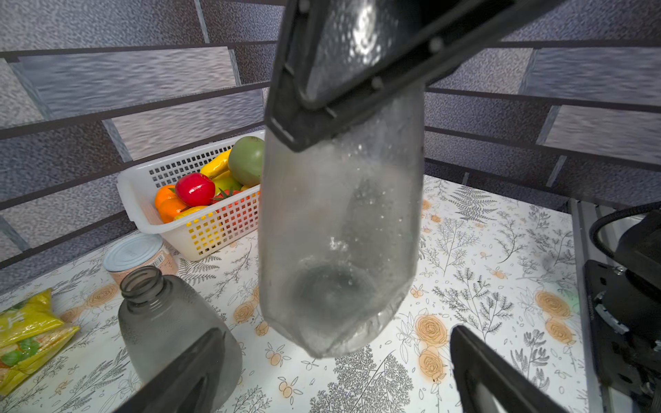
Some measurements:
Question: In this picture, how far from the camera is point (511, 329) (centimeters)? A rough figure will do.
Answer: ~29 centimeters

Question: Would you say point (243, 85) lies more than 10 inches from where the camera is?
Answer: yes

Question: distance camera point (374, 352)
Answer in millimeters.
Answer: ~278 millimeters

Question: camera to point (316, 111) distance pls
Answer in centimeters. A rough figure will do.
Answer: ~6 centimeters

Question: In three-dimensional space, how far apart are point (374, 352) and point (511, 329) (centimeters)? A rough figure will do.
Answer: ~18 centimeters

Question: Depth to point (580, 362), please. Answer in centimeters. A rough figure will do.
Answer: ~26 centimeters

